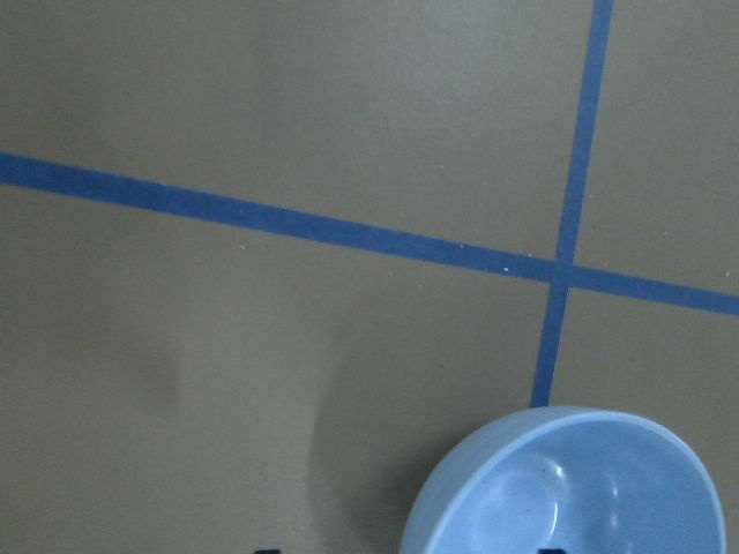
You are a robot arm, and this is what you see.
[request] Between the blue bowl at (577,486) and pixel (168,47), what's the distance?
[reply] ~22.8 cm
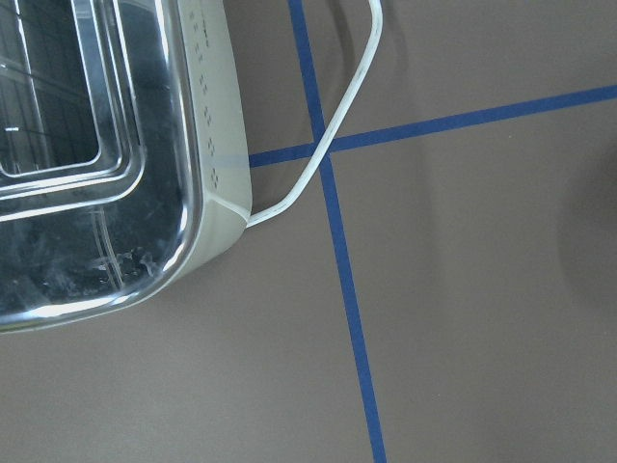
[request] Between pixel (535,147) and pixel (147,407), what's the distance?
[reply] ~36.6 cm
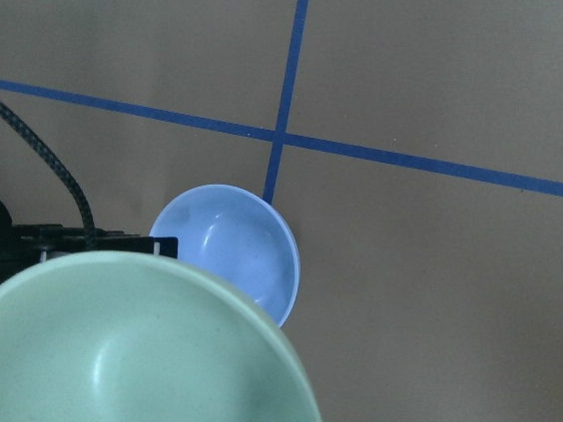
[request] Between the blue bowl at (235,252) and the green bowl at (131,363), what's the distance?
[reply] ~22.6 cm
